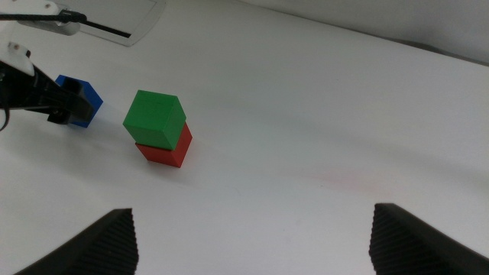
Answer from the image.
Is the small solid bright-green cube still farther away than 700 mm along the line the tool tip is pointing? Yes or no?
No.

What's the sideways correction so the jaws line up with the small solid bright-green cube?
Left by 111 mm.

